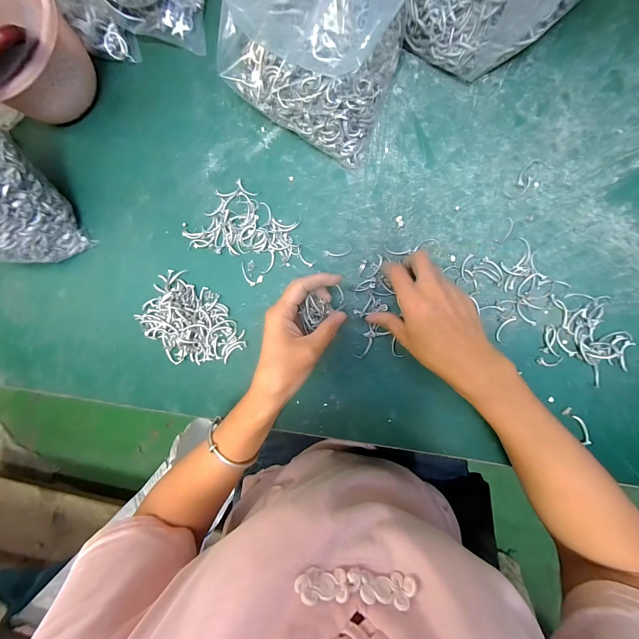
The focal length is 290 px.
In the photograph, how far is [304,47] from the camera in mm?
293

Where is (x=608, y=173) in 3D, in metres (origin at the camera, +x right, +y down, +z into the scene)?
(0.304, -0.154, 0.305)

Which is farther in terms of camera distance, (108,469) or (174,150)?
(108,469)

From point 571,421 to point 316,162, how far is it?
15.65 inches

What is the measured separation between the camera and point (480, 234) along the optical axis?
0.320m

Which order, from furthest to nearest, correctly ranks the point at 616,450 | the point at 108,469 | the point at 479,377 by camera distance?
the point at 108,469
the point at 616,450
the point at 479,377

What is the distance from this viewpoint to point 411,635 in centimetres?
16.0

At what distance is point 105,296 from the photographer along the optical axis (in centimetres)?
38.4

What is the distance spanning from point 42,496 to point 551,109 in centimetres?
163.8

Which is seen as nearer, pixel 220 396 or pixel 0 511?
pixel 220 396

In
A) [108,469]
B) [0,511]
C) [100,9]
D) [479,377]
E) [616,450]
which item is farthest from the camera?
[108,469]

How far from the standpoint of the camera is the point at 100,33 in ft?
1.208

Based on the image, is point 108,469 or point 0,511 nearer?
point 0,511

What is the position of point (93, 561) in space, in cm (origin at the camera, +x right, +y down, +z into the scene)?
(-18.2, 19.5, 23.4)

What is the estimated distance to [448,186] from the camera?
0.327 m

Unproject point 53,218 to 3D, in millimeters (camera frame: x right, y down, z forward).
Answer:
(-330, -126, 361)

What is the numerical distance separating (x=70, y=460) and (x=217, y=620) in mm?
1606

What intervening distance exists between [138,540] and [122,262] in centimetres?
31.3

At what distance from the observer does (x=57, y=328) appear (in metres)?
0.395

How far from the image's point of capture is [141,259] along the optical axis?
37.4 cm

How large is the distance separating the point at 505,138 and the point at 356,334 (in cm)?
27.1

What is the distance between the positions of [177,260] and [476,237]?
1.175ft

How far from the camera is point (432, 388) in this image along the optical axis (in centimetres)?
31.4
